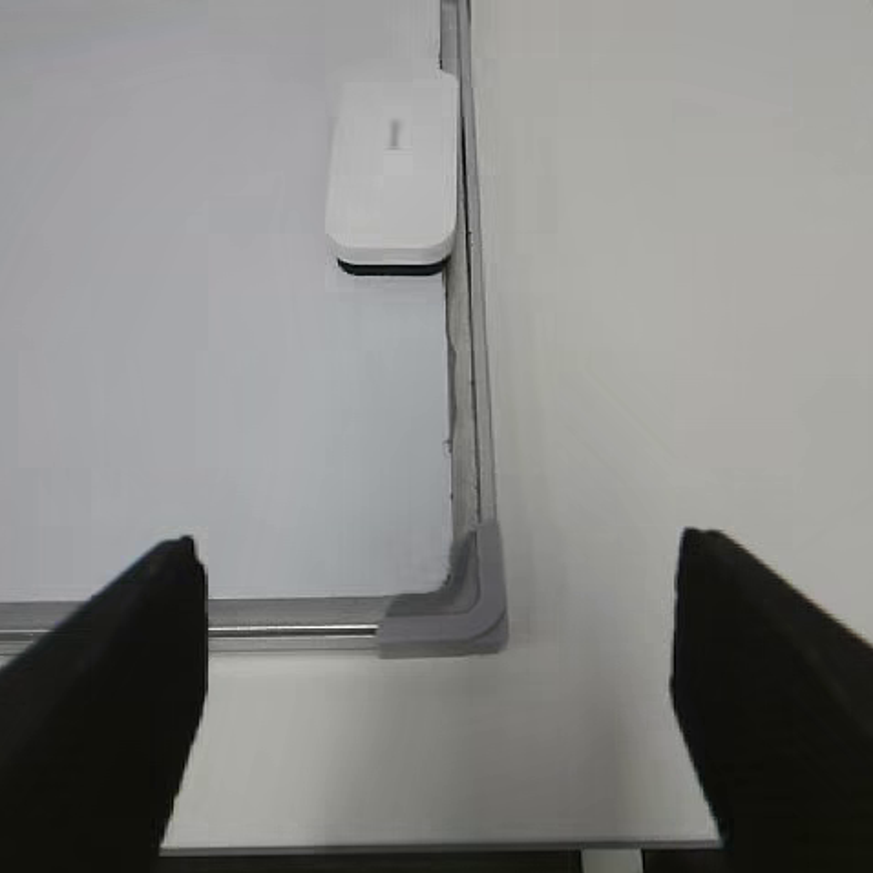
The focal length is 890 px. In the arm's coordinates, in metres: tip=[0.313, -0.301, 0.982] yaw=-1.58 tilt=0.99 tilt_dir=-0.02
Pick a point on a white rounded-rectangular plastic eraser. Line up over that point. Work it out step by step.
White rounded-rectangular plastic eraser: at (391, 214)
Spot straight below the gripper: (416, 824)
Offset right in the picture ≈ -0.012 m
Offset up in the picture ≈ 0.271 m
Picture right, in the arm's axes = (cos(yaw), sin(yaw)) = (cos(-1.58), sin(-1.58)) = (-0.009, -1.000)
Picture up, in the arm's axes = (-sin(yaw), cos(yaw)) = (1.000, -0.009)
Move = offset right * picture right + offset up * picture up = -0.012 * (-0.009, -1.000) + 0.271 * (1.000, -0.009) = (0.271, 0.010) m
New position = tip + move = (0.313, -0.301) + (0.271, 0.010) = (0.584, -0.291) m
Distance to move = sqrt(0.271^2 + 0.010^2) = 0.271 m
Already lined up (within 0.02 m)? 0.271 >= 0.02, so no
